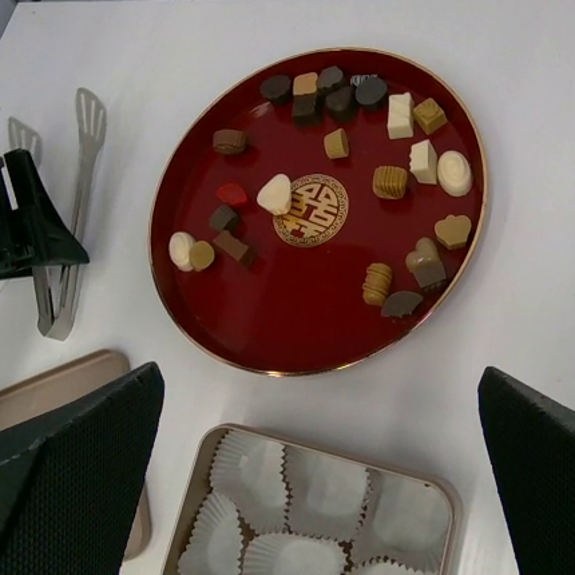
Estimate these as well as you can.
Question: The round red plate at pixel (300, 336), relative to the gripper: left side or right side? Answer in a sentence.
Answer: In this image, the round red plate sits on the gripper's left.

Question: Teleop check — nudging the hand 450 mm forward, would it still be short of the flat gold-patterned disc? Reply YES or NO.
Answer: NO

Question: Need the left-right offset of the flat gold-patterned disc wrt the fingertips. Answer in a sentence.
Answer: With respect to the gripper tips, the lateral displacement of the flat gold-patterned disc is 14 mm to the left.

Question: is the gripper right of the chocolate
Reply YES or NO.
Answer: NO

Question: For this image, determine the depth of the chocolate. Answer in a sentence.
Answer: The distance between the lens and the chocolate is 417 mm.

